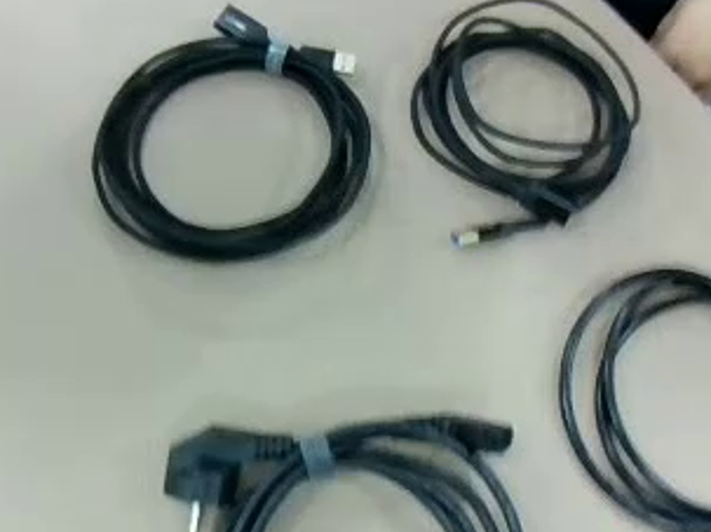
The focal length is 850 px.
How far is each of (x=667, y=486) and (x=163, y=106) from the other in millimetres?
365

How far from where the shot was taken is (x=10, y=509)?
0.396m

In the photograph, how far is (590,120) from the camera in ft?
1.728

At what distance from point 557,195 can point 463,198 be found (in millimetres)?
55

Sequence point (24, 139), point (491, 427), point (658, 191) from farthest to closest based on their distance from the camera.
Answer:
1. point (658, 191)
2. point (24, 139)
3. point (491, 427)

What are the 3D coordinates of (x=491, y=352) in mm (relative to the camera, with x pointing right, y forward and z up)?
(75, 458, -47)

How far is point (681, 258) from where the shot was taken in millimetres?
495

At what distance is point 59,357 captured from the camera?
431mm

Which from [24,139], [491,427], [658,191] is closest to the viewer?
[491,427]

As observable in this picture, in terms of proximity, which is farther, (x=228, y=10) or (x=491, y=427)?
(x=228, y=10)

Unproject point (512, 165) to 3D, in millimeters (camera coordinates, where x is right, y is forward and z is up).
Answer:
(95, 506, 62)

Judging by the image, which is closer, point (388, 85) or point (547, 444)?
point (547, 444)

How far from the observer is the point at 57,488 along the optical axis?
0.403 metres

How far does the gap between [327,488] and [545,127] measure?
26.2cm

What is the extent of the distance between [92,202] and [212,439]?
0.163m

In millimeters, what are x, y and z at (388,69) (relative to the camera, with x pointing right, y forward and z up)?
(21, 523, 125)

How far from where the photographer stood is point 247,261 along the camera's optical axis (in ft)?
1.519

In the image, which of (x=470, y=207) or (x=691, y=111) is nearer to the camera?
(x=470, y=207)

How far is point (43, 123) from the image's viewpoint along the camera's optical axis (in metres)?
0.485

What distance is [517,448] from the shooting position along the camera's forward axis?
43.8 cm

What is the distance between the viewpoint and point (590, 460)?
435mm

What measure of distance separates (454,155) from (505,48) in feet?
0.321

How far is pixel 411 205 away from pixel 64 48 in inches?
9.53
